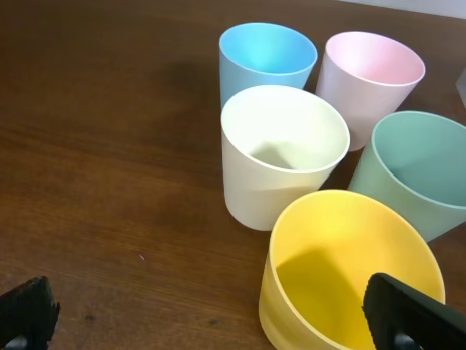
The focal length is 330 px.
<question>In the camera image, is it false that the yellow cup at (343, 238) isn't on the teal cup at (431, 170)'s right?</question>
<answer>no</answer>
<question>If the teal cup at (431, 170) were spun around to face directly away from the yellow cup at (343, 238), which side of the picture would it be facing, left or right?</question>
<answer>right</answer>
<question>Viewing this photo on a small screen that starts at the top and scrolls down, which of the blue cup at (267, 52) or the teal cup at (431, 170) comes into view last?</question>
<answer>the teal cup</answer>
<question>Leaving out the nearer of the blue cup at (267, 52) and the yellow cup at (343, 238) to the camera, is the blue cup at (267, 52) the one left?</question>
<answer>yes</answer>
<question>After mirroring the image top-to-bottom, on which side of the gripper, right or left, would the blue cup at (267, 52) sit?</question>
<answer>right</answer>
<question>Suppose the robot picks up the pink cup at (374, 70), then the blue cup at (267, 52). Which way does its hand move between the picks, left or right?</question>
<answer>left</answer>
